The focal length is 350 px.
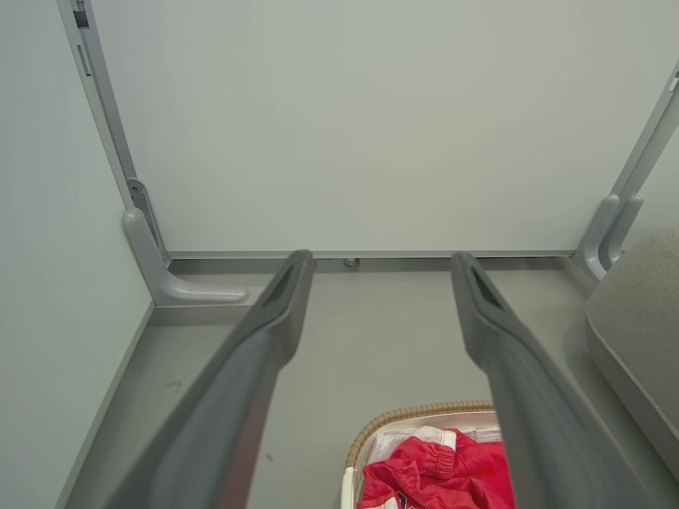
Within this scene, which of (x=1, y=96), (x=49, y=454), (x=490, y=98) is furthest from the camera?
(x=490, y=98)

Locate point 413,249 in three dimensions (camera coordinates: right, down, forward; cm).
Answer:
(16.8, -1.3, 76.3)

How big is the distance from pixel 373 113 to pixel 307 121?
4.41 inches

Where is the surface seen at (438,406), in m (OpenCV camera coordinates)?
(0.120, 0.183, 0.408)

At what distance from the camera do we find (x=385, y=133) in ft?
1.96

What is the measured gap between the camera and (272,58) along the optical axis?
0.51 m

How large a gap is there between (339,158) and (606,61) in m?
0.50

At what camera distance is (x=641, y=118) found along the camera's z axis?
1.961 feet

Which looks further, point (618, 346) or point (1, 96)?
point (618, 346)

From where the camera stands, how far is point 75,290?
41.7 cm

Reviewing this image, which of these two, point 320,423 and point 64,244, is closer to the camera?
point 64,244

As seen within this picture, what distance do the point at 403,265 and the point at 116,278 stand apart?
1.926 feet

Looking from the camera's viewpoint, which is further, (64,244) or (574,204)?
(574,204)

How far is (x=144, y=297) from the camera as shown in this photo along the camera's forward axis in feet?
1.92

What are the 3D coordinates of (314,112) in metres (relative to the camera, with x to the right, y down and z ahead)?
(-0.040, -0.236, 0.567)

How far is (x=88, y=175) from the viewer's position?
43.4cm

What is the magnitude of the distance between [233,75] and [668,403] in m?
0.79

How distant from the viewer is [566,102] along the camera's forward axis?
1.884 feet

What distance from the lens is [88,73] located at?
0.41 metres

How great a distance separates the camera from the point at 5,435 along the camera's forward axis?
31.9cm

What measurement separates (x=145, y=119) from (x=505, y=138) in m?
0.62

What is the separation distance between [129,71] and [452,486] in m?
0.69

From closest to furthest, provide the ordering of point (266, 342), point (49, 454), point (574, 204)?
point (266, 342) < point (49, 454) < point (574, 204)
